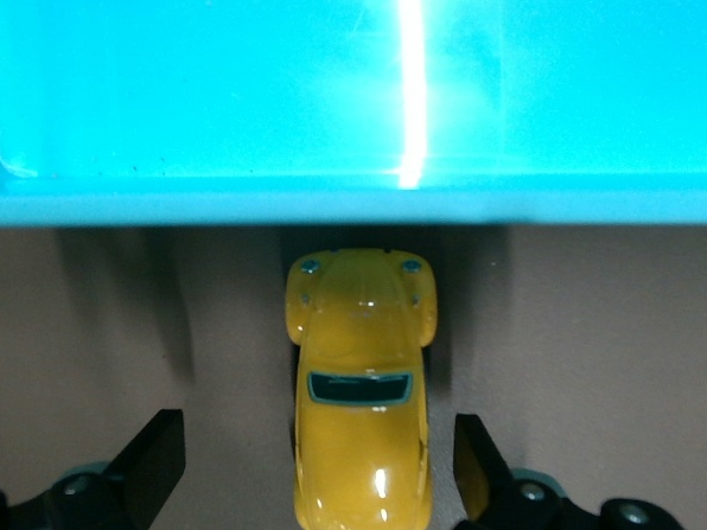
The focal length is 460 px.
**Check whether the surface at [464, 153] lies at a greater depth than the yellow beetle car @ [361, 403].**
Yes.

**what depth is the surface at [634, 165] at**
0.154 metres from the camera.

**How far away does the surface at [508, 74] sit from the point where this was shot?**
It's 0.152 metres away.

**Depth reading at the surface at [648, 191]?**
That's 0.144 metres.

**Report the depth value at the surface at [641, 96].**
I'd estimate 0.152 metres.

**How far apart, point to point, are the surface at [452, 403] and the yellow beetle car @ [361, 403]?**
They're about 0.052 metres apart.

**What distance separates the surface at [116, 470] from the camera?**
About 0.115 metres from the camera.

